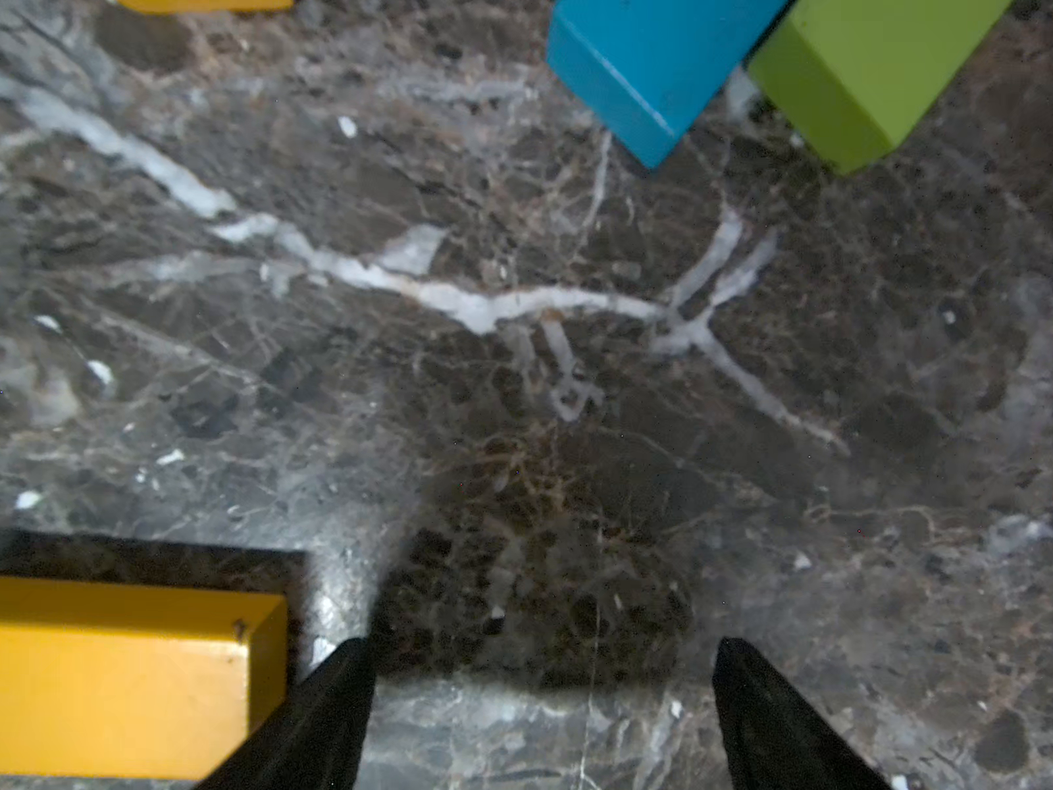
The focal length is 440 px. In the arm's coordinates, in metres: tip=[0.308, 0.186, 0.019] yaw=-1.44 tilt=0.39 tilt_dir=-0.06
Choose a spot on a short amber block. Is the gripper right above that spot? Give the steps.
Short amber block: at (85, 677)
Where the gripper would land: (539, 637)
Error right in the picture ≈ -0.083 m
Error up in the picture ≈ 0.006 m (as if seen from straight overhead; perspective puts the point's pixel below the landing spot)
Picture right, in the arm's axes = (cos(yaw), sin(yaw)) = (cos(-1.44), sin(-1.44)) = (0.130, -0.991)
Picture up, in the arm's axes = (-sin(yaw), cos(yaw)) = (0.991, 0.130)
Move = error right × picture right + error up × picture up = -0.083 × (0.130, -0.991) + 0.006 × (0.991, 0.130) = (-0.005, 0.083) m
Target = tip + move = (0.308, 0.186) + (-0.005, 0.083) = (0.303, 0.269) m
Distance to move = √((-0.005)² + 0.083²) = 0.083 m
Lined up (within 0.02 m)? 0.083 ≥ 0.02, so no
